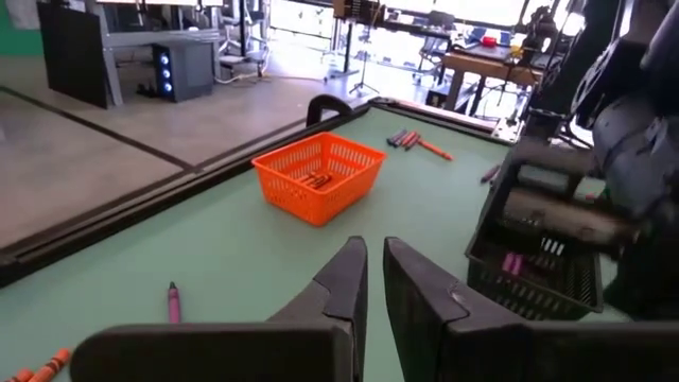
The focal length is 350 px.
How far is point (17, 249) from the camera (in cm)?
31.7
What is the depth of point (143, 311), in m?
0.294
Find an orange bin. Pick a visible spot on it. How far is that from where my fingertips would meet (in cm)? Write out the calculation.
Where the fingertips would meet: at (374, 253), depth ~ 11.0 cm
Orange bin: at (326, 154), depth ~ 52.5 cm
Ahead = object depth - fingertip depth = 52.5 - 11.0 = 41.5 cm
Right of the fingertips ~ -3.5 cm
Down from the fingertips ~ -7.9 cm
Straight-line distance = sqrt(ahead**2 + right**2 + down**2) = sqrt(41.5**2 + (-3.5)**2 + (-7.9)**2) = 42.4 cm
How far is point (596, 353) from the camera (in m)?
0.036
